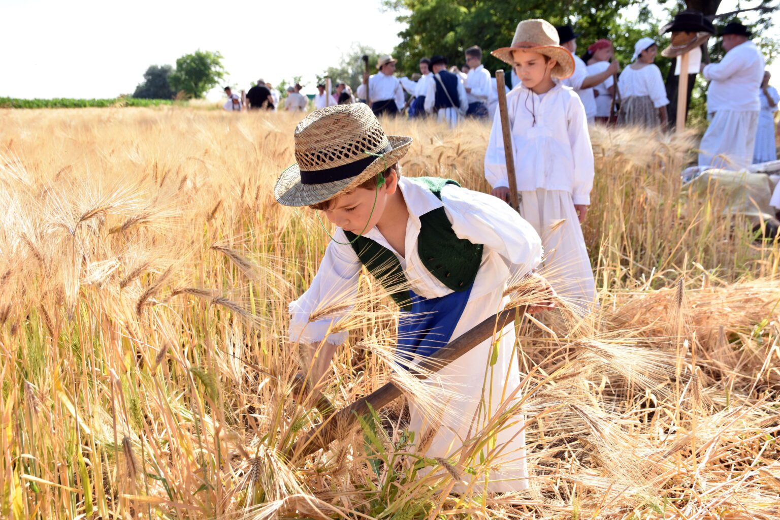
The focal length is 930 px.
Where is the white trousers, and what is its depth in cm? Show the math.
Pixel: (561, 244)
Edge pixels: (539, 188), (584, 306)
Apparent size = sqrt((584 - 539)^2 + (306 - 188)^2) = 126 px
Real size ≈ 45.4 cm
Distance = focal length * real size / apparent size = 930 * 45.4 / 126 = 335.1 cm
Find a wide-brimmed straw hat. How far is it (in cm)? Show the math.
Pixel: (336, 154)
Edge pixels: (273, 192), (381, 128)
Apparent size = sqrt((381 - 273)^2 + (192 - 128)^2) = 126 px
Real size ≈ 26.1 cm
Distance = focal length * real size / apparent size = 930 * 26.1 / 126 = 192.6 cm
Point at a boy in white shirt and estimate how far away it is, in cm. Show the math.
Pixel: (420, 259)
Edge pixels: (321, 109), (526, 486)
Apparent size = sqrt((526 - 321)^2 + (486 - 109)^2) = 429 px
Real size ≈ 99.2 cm
Distance = focal length * real size / apparent size = 930 * 99.2 / 429 = 215.0 cm
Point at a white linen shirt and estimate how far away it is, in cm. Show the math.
Pixel: (465, 221)
Edge pixels: (289, 305), (526, 221)
Apparent size = sqrt((526 - 289)^2 + (305 - 221)^2) = 251 px
Real size ≈ 57.6 cm
Distance = focal length * real size / apparent size = 930 * 57.6 / 251 = 213.4 cm
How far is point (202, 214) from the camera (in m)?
2.510
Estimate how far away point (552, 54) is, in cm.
318.3
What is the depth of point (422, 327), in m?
2.238
